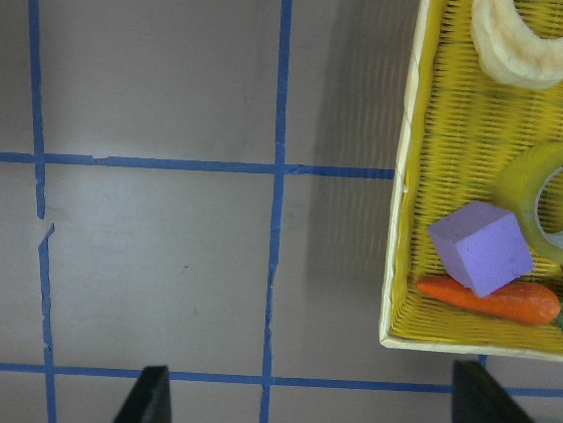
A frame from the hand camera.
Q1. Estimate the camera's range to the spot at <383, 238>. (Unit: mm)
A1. roughly 497 mm

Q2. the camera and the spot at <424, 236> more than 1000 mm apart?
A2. no

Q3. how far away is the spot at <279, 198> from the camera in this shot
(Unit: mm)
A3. roughly 487 mm

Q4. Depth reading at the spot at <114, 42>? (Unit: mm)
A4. roughly 454 mm

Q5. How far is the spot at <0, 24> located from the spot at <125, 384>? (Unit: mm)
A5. roughly 402 mm

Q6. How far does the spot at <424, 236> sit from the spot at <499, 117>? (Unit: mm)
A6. roughly 140 mm

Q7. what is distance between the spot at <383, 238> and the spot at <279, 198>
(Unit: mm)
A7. roughly 117 mm

